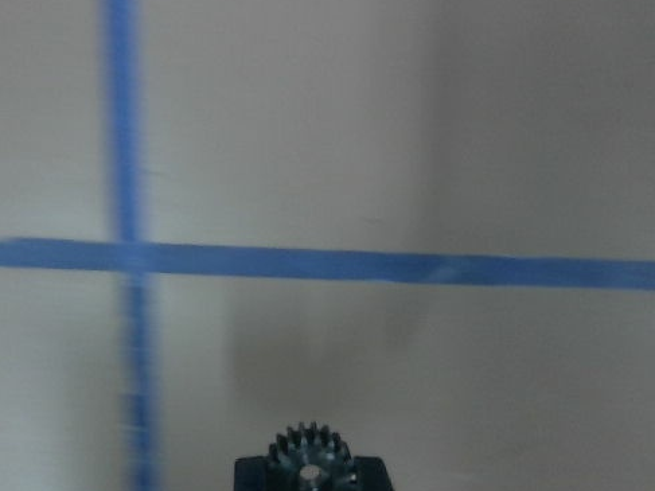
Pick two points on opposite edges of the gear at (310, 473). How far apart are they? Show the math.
True span ≈ 2.1 cm
Edges: (268, 473), (355, 473)
Apparent span = 355 - 268 = 87 px
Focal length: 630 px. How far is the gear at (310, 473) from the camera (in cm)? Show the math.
Distance from the camera = focal length * true span / apparent span = 630 * 2.1 / 87 = 15.2 cm
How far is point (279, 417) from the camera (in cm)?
21.5
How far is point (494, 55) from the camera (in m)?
0.196
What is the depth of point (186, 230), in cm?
20.3
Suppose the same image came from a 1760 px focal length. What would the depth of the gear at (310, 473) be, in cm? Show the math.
Distance from the camera = focal length * true span / apparent span = 1760 * 2.1 / 87 = 42.5 cm
